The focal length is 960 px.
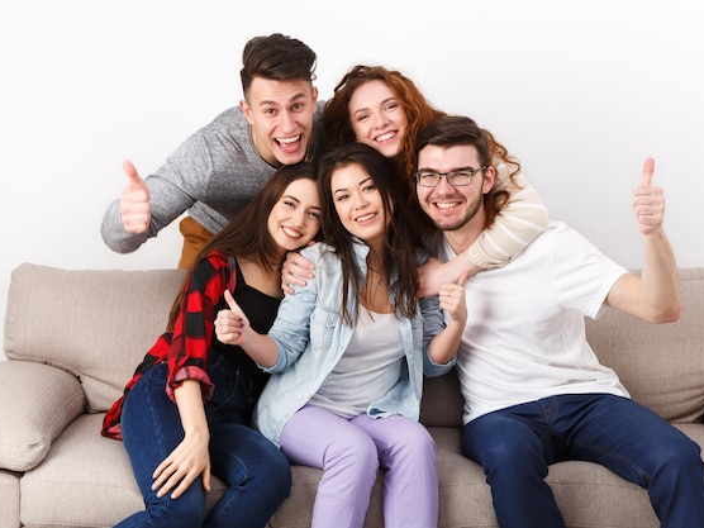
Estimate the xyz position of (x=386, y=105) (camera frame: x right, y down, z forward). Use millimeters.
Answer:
(94, -429, 2615)

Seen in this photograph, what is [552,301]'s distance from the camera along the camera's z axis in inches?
97.1

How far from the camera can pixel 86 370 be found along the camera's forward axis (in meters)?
2.79

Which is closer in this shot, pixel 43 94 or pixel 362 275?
pixel 362 275

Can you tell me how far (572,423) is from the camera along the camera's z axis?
2.42m

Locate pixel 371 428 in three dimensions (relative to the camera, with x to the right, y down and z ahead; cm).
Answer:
(5, 41, 240)

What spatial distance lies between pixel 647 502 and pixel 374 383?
28.4 inches

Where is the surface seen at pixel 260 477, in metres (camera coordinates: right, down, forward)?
(-0.21, 0.49, 2.21)

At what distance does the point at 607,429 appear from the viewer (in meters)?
2.35

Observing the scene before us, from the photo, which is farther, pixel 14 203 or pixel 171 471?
pixel 14 203

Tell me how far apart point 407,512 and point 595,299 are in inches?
27.6

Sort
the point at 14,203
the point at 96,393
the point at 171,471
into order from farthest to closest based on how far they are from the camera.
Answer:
the point at 14,203 → the point at 96,393 → the point at 171,471

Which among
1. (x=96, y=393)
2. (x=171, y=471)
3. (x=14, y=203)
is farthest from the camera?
(x=14, y=203)

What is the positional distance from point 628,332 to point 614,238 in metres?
0.62

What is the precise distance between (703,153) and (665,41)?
0.41 meters

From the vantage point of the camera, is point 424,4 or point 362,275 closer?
point 362,275

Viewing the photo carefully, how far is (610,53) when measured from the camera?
3.21 m

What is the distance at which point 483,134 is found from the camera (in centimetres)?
250

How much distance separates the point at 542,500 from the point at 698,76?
174 cm

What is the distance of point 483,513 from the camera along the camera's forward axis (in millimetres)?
2301

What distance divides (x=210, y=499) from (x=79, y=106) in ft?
5.17

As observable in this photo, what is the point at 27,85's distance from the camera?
324 centimetres

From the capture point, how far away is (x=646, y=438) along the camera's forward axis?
2.27 metres
